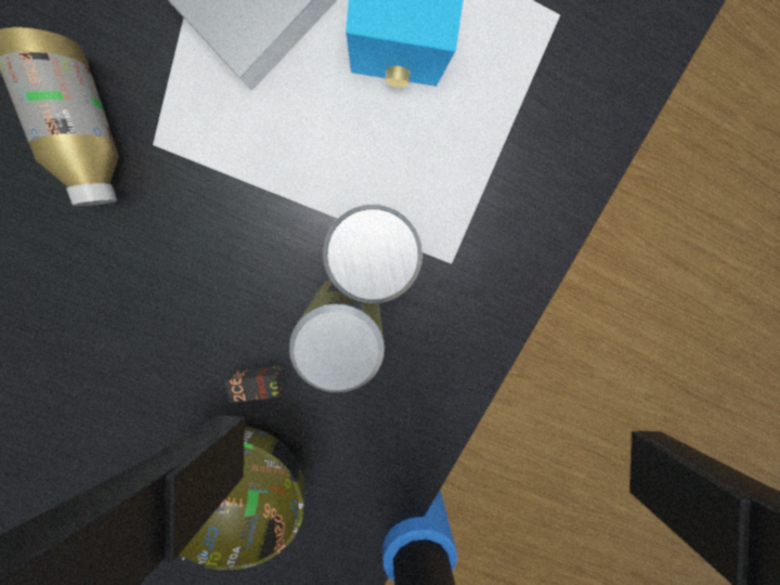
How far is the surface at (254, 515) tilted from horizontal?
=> 44°.
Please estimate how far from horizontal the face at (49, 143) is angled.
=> 2°.
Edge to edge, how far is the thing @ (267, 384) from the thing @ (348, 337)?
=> 65 mm.
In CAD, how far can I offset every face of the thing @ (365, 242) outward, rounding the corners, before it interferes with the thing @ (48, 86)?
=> 191 mm.
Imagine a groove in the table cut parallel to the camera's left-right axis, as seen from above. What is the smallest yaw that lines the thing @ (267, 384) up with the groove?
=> 6°.
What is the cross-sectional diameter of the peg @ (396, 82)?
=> 20 mm.
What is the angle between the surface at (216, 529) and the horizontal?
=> 58°.
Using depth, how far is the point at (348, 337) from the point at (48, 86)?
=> 289 mm.
